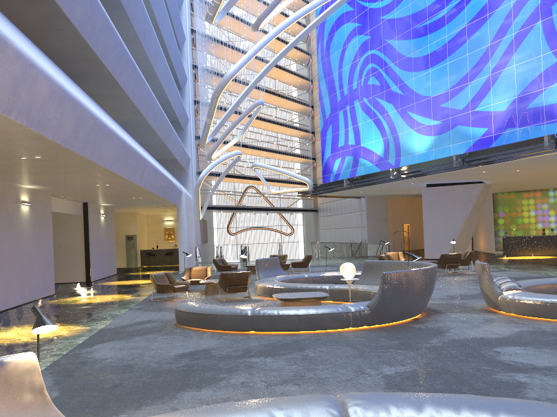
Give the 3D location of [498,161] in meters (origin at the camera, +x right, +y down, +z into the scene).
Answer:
(8.78, -1.88, 24.83)

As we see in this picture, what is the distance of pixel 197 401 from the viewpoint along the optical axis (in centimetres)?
634

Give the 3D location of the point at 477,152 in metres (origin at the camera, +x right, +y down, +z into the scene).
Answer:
(7.90, -2.20, 24.72)

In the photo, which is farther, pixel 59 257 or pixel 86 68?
pixel 59 257

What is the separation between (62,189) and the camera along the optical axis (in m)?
19.5

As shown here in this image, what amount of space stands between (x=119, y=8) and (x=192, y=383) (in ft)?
51.3

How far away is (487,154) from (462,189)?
29.2 ft

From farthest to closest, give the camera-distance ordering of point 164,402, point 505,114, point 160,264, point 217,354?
point 160,264 → point 505,114 → point 217,354 → point 164,402

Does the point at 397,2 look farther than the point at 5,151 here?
Yes

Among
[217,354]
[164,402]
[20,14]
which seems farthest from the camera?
[20,14]

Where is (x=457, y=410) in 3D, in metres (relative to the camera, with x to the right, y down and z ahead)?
(1.30, 1.47, 4.44)

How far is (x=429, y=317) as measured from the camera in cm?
1181

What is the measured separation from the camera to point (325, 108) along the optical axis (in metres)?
41.1

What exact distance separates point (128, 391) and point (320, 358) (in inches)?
108

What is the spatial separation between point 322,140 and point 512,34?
58.8 feet

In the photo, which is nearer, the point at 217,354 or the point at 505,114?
the point at 217,354

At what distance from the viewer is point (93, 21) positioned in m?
12.8

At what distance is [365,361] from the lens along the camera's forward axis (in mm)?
8092

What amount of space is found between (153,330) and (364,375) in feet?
17.7

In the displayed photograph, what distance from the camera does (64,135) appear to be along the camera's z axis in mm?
10566

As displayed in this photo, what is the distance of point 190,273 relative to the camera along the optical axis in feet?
65.2

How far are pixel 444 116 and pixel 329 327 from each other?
21.0 meters

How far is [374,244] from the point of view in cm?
4411
